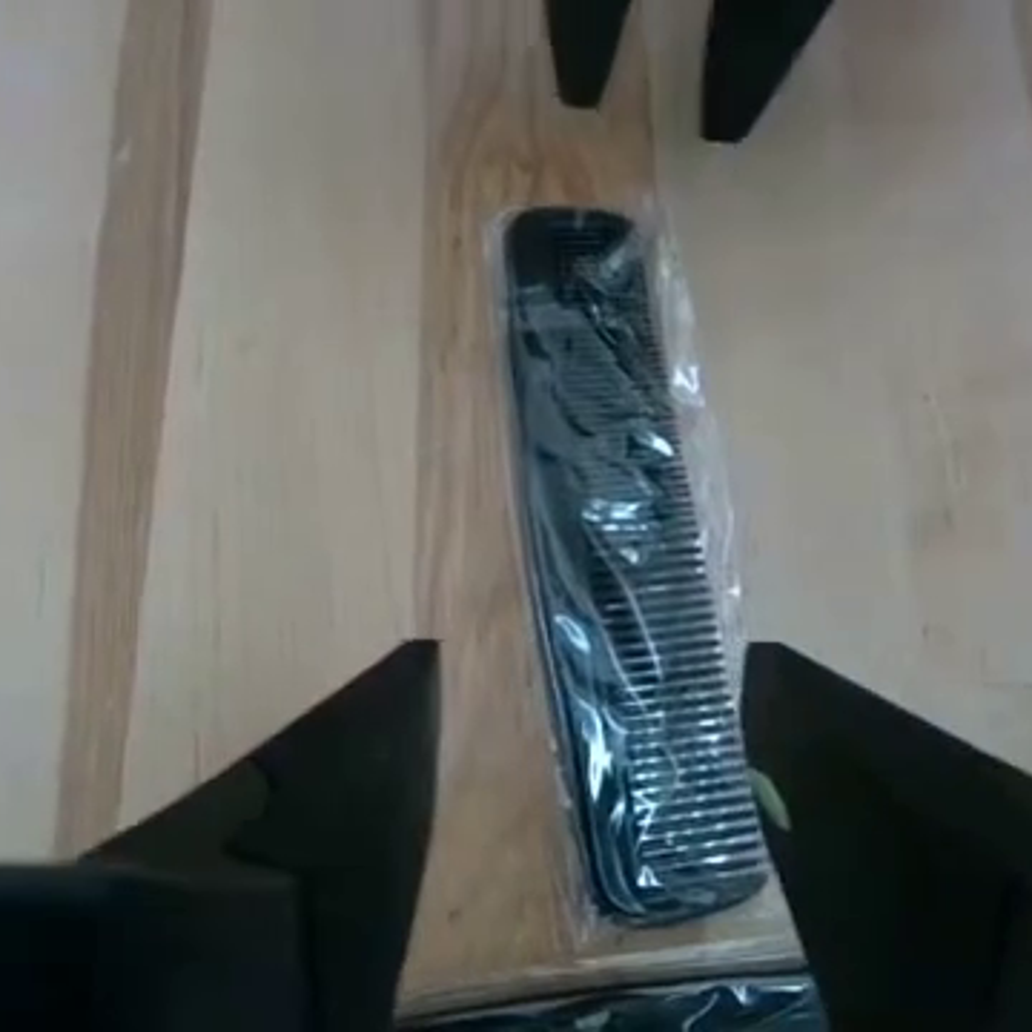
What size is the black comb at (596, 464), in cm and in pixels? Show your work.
Actual size ≈ 12.7 cm
Opposite edges: (546, 210), (687, 916)
Size in the image = √((687 - 546)² + (916 - 210)²) = 720 px
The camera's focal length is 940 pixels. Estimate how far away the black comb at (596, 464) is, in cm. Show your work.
Depth = focal length × actual size / size in the image = 940 × 12.7 / 720 = 16.6 cm
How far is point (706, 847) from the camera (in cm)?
14.7
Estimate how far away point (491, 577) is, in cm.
15.7
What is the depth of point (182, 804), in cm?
6.6
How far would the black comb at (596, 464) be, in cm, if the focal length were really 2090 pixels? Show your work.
Depth = focal length × actual size / size in the image = 2090 × 12.7 / 720 = 36.9 cm
